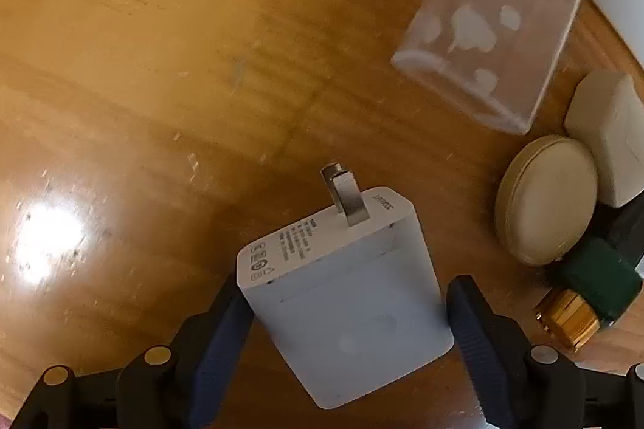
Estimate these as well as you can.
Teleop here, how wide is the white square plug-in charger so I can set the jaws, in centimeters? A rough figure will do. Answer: 5 cm.
